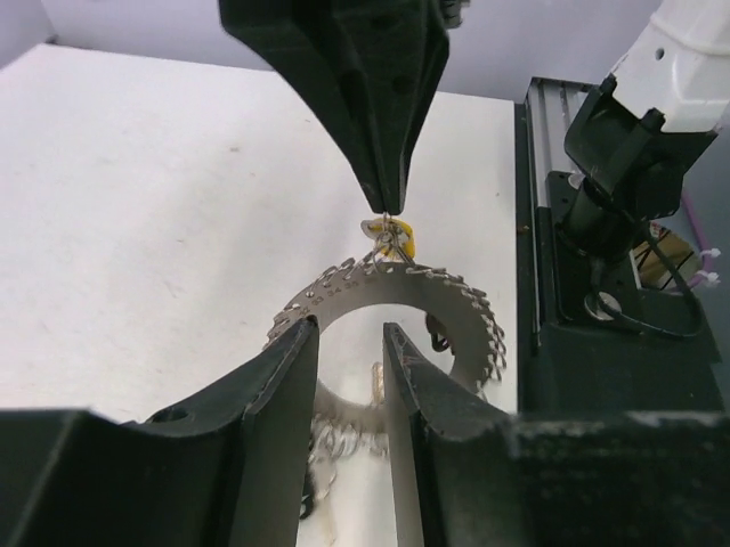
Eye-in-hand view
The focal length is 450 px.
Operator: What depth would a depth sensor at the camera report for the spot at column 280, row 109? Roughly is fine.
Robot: Roughly 57 centimeters.
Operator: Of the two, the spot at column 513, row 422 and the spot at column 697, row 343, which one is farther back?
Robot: The spot at column 697, row 343.
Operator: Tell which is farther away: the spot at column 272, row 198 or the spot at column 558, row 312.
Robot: The more distant is the spot at column 272, row 198.
